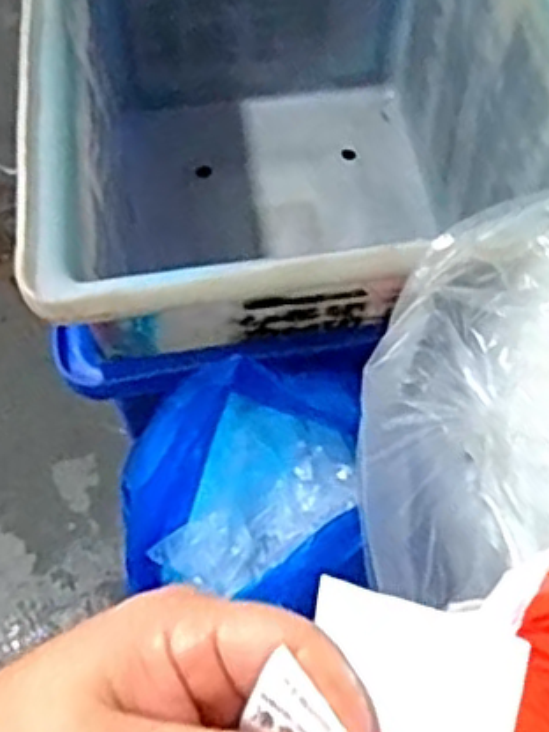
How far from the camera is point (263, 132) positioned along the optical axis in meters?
1.572

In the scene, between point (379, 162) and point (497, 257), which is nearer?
point (497, 257)

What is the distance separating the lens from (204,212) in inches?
60.04

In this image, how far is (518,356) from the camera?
29.57 inches

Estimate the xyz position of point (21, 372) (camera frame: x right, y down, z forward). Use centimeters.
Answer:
(-38.8, 0.7, 154.6)

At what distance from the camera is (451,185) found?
1.342m

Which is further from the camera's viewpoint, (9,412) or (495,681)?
(9,412)

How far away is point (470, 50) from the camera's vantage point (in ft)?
4.120

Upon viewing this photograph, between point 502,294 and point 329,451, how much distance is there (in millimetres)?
234

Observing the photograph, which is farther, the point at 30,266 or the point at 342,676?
the point at 30,266

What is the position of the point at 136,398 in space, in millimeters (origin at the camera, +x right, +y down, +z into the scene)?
(-127, 28, 921)

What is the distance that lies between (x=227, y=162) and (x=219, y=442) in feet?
2.602

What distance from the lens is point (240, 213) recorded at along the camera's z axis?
150.7 cm

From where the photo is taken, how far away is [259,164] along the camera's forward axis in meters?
1.540

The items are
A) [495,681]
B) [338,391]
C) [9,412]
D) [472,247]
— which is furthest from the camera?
[9,412]

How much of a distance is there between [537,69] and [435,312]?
0.439m

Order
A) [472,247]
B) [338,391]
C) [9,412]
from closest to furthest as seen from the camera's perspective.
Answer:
[472,247] → [338,391] → [9,412]

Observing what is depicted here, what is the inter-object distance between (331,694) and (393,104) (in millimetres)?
1480

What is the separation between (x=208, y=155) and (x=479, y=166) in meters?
0.510

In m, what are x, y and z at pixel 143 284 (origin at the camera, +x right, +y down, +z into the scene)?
(-0.108, -0.068, 0.811)

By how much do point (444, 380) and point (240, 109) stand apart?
3.297 ft

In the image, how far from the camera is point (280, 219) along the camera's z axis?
150.8 cm

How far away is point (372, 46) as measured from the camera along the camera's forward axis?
1.584 m
